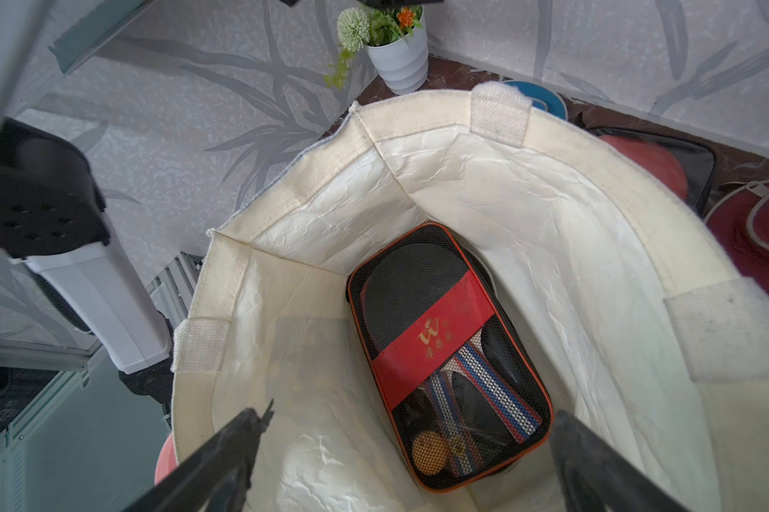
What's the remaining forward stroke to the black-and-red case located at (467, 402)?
15.5 cm
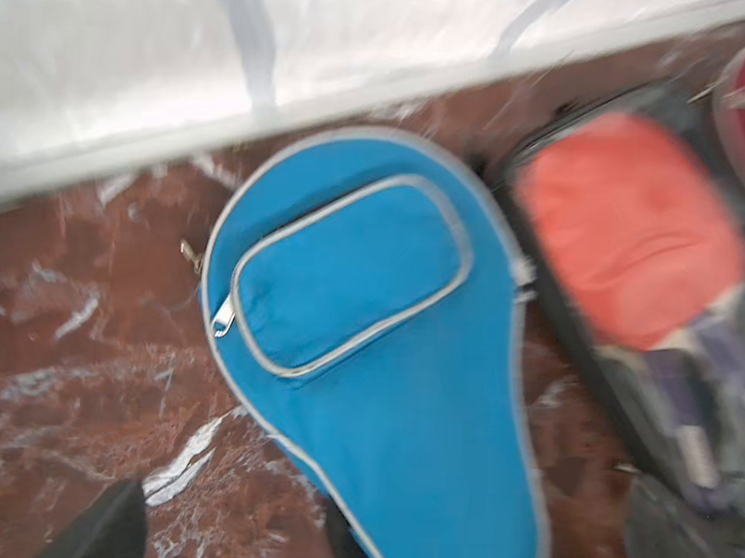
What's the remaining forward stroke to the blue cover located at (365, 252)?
22.4 cm
